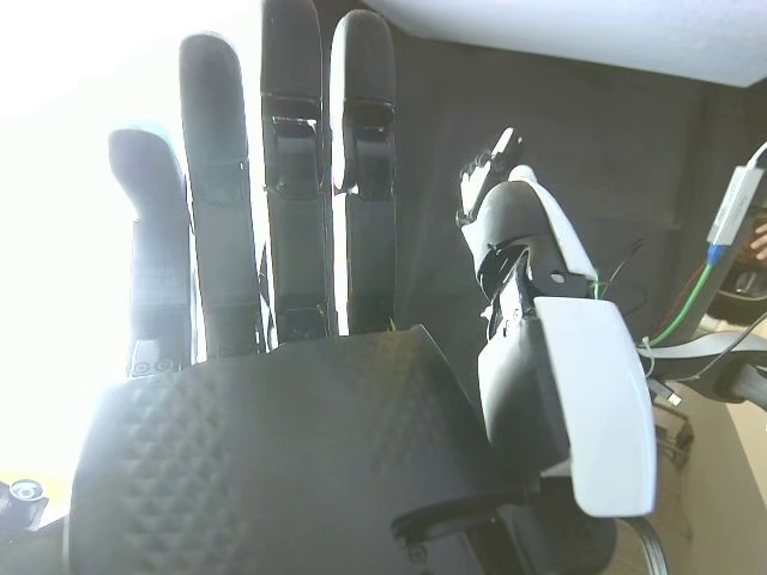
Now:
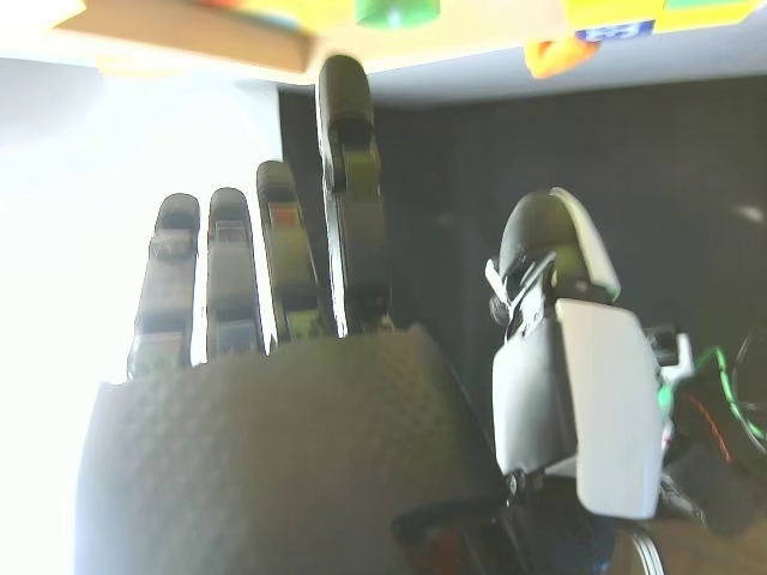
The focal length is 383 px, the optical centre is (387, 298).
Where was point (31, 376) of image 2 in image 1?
[77, 137]
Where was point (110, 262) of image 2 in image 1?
[159, 75]
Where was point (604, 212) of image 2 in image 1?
[547, 180]
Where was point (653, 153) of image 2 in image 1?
[594, 142]
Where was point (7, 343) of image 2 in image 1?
[68, 102]
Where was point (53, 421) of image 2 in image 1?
[82, 180]
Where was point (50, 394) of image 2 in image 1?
[86, 158]
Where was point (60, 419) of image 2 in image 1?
[87, 182]
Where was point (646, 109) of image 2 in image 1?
[597, 106]
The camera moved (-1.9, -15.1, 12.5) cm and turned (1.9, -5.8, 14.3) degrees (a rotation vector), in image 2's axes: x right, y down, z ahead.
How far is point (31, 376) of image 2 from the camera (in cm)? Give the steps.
Match in image 1: (77, 137)
Lens distortion: too large to triangulate
Estimated depth: about 32.7 cm
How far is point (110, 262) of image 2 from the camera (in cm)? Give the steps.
Match in image 1: (159, 75)
Lens distortion: too large to triangulate
Estimated depth: about 36.0 cm
